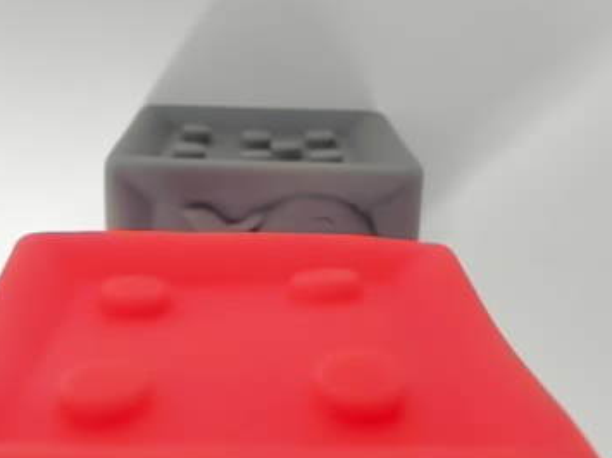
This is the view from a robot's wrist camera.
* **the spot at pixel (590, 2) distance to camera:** 188 mm.
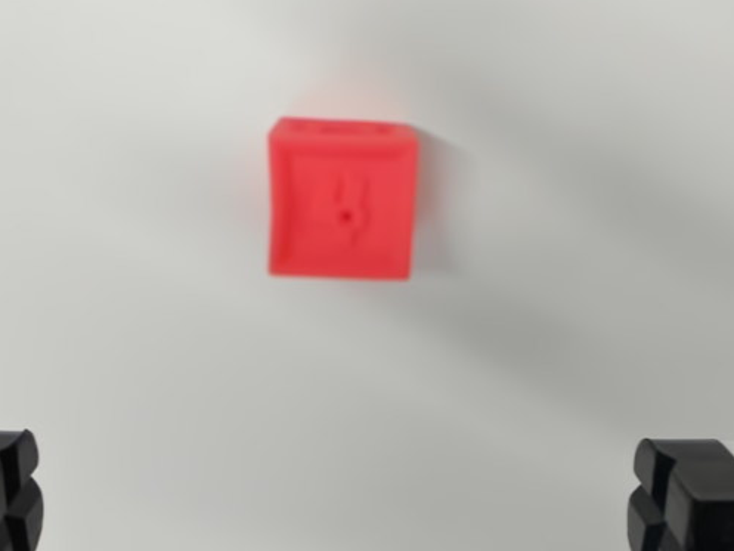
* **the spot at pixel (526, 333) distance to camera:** 339 mm.
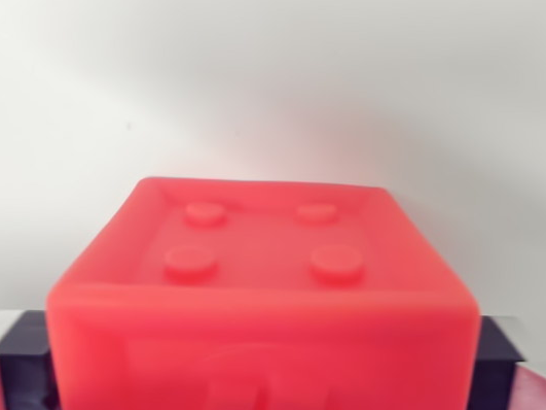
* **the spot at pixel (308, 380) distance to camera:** 72 mm.
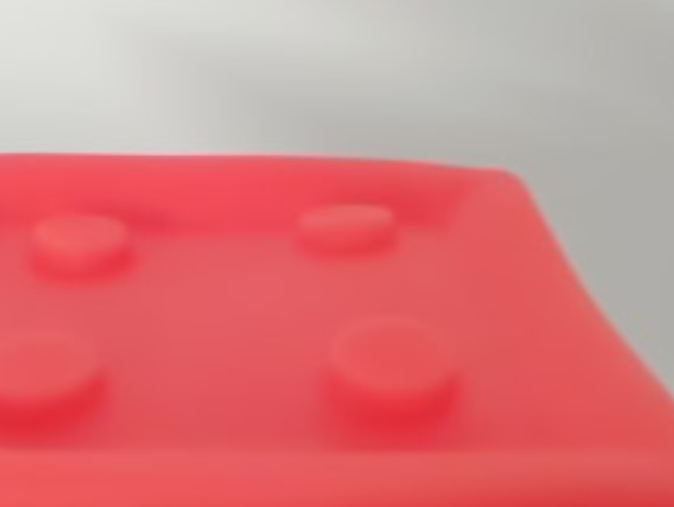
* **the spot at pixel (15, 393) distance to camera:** 71 mm.
